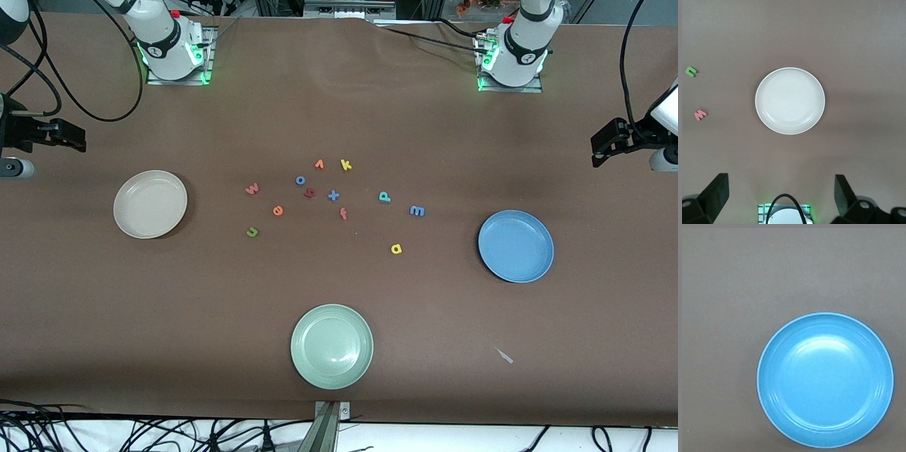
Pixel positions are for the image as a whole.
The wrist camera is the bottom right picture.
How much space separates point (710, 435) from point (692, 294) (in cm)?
21.7

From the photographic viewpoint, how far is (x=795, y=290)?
59.1cm

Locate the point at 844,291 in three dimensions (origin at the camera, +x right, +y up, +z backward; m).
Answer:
(0.075, 0.071, -0.585)

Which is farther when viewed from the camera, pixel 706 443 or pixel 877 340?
pixel 706 443

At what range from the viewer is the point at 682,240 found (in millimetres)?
606

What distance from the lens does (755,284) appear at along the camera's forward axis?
596mm

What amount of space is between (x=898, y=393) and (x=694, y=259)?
0.366 meters

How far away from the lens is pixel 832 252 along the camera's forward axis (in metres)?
0.587

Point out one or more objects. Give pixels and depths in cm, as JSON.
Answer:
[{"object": "blue plate", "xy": [825, 380], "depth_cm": 57.8}]

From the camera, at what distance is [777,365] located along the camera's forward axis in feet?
1.896

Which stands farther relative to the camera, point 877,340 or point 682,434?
point 682,434

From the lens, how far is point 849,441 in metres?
0.555

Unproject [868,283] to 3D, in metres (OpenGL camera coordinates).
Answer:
(0.110, 0.082, -0.582)

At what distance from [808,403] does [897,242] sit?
0.271 metres

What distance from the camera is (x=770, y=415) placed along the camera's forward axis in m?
0.565

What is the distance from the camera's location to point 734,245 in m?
0.600

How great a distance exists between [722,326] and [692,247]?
127mm
